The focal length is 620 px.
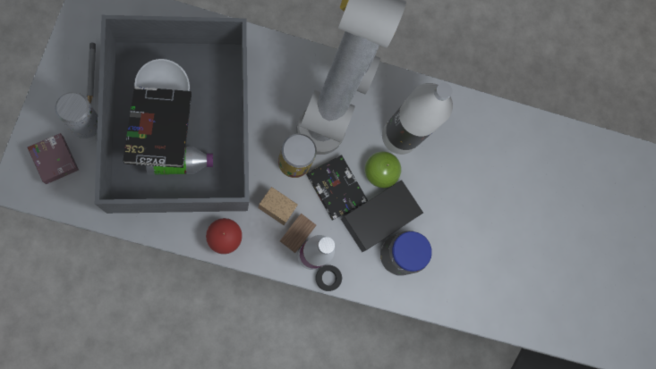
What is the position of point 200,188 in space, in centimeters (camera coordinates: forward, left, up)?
(135.4, 27.8, -0.8)

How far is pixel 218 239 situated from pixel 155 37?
0.48m

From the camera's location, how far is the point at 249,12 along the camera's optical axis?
7.570 feet

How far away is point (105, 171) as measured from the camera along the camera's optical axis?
1.26m

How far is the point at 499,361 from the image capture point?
2.19 m

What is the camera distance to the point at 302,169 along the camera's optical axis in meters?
1.31

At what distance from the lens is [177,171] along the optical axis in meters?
1.31

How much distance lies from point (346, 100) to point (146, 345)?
123.4 centimetres

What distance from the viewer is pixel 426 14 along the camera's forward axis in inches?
95.10

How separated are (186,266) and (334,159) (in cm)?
91.7

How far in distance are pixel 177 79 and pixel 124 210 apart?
0.31 meters

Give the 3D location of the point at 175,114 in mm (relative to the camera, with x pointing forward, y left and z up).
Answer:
(1284, 317, 145)

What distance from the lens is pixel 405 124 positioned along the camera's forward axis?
1.27 m

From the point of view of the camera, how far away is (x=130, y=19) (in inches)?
50.57

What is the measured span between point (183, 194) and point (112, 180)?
15.5 centimetres

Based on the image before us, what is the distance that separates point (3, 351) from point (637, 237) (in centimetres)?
186.8

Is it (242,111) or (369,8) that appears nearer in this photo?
(369,8)

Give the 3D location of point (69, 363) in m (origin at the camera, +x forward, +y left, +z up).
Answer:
(1.977, 0.828, -0.573)

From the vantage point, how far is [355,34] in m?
1.06
